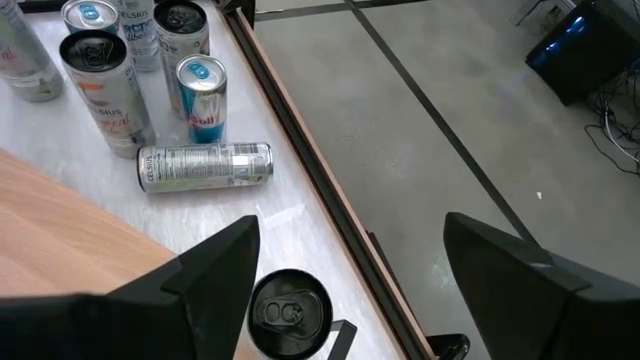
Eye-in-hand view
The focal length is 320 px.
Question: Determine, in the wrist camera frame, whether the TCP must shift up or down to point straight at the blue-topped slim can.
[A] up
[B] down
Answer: [A]

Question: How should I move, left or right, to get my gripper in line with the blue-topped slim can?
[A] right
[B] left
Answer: [B]

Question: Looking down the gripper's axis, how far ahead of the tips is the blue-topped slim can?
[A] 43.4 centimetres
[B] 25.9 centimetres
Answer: [B]

